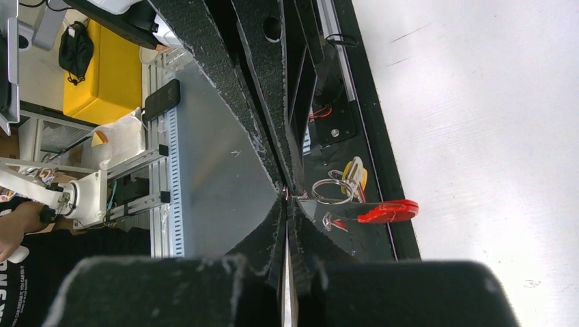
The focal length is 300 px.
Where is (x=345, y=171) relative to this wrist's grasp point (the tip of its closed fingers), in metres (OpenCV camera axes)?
(0.096, -0.009, 0.350)

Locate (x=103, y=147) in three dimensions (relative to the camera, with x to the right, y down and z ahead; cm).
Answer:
(-157.3, -15.6, 246.3)

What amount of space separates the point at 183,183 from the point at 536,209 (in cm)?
67.0

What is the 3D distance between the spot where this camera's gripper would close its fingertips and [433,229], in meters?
0.35

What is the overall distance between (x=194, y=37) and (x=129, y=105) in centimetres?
243.7

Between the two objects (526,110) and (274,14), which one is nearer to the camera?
(274,14)

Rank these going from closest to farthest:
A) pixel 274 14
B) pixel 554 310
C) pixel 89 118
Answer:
pixel 274 14 < pixel 554 310 < pixel 89 118

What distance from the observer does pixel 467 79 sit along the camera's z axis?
16.80 inches

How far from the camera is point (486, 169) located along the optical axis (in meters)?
0.40

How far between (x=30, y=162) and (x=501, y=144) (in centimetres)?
279.9

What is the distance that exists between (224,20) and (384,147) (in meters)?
0.40

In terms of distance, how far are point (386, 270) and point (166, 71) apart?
0.92 m

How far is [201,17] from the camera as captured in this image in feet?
0.39

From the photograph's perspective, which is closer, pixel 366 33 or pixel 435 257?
pixel 435 257

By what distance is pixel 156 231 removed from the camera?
743 millimetres

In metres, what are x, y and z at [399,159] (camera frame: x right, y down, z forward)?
(0.171, -0.010, 0.458)

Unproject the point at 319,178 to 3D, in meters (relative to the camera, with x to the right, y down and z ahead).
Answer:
(0.053, 0.022, 0.523)

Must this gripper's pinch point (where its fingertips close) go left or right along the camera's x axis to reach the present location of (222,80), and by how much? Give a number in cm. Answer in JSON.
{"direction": "left", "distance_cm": 2.9}

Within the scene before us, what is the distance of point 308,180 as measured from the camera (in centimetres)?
53.5

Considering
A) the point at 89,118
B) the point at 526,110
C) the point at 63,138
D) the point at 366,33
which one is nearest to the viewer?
the point at 526,110

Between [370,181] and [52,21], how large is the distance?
2.066ft

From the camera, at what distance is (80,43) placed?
6.896 feet

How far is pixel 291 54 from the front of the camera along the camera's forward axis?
6.05 inches

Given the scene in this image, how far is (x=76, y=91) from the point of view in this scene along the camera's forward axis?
210.9 centimetres

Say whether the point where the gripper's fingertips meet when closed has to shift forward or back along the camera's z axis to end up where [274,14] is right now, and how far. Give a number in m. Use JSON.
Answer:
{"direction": "back", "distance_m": 0.031}

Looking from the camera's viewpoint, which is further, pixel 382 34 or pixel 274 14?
pixel 382 34

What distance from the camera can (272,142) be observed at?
0.14 metres
